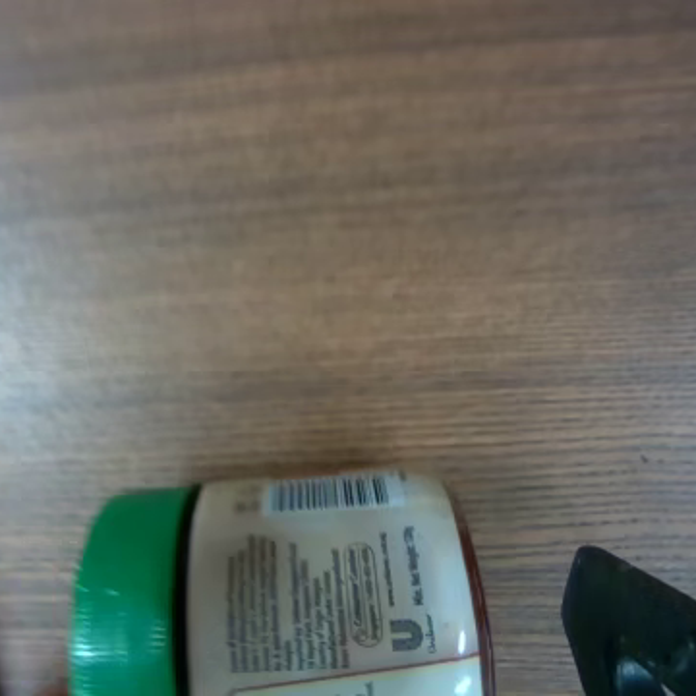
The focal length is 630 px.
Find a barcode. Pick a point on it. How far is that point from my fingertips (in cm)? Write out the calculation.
Where the fingertips would meet: at (261, 576), depth ≈ 9.5 cm
Barcode: at (356, 492), depth ≈ 14.0 cm
Forward = object depth - fingertip depth = 14.0 - 9.5 = 4.5 cm
Right of the fingertips ≈ 2.1 cm
Down from the fingertips ≈ -0.2 cm
Straight-line distance = sqrt(forward^2 + right^2 + down^2) = sqrt(4.5^2 + 2.1^2 + (-0.2)^2) = 5.0 cm
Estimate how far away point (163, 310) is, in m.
0.192
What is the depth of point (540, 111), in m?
0.182
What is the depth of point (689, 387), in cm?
17.6
